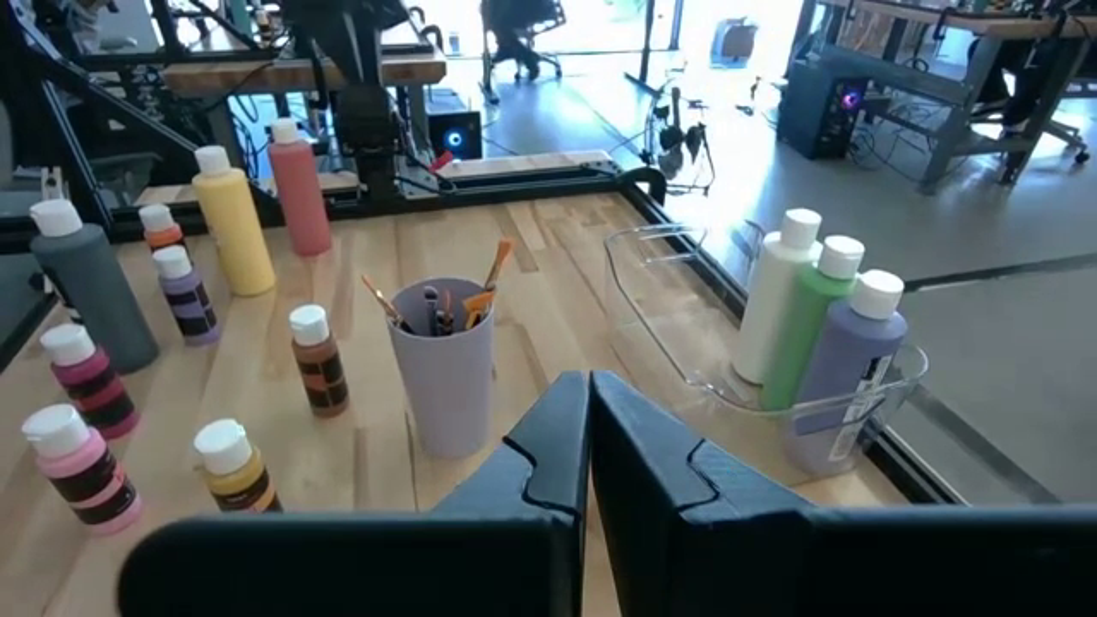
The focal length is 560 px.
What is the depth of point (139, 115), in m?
0.653
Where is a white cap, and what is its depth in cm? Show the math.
Pixel: (223, 444)
Opposite edges: (212, 424), (235, 470)
Size in the image = √((235 - 212)² + (470 - 424)²) = 51 px
True size ≈ 3.1 cm
Distance from the camera = focal length × true size / size in the image = 560 × 3.1 / 51 = 34.0 cm
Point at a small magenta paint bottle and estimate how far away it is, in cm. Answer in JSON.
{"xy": [77, 463], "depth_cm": 34.8}
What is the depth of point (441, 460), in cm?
44.1
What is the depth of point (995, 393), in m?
1.688
